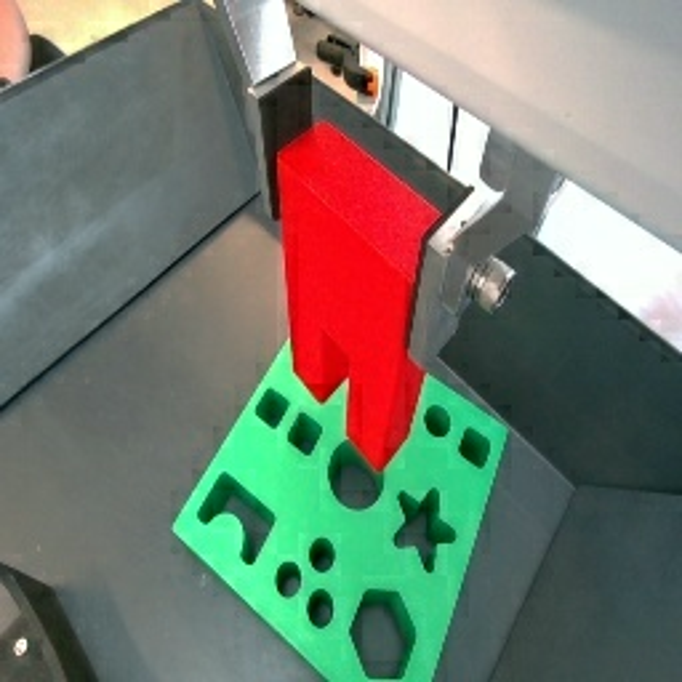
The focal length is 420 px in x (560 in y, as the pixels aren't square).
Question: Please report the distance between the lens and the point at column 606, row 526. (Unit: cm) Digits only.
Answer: 38.8

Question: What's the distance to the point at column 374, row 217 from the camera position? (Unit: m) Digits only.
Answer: 0.133

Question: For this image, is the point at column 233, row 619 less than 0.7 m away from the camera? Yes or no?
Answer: yes

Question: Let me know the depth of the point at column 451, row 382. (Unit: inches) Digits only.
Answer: 19.3

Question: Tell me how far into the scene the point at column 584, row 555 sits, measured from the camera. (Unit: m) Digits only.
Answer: 0.383

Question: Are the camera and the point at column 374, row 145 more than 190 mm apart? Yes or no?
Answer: yes

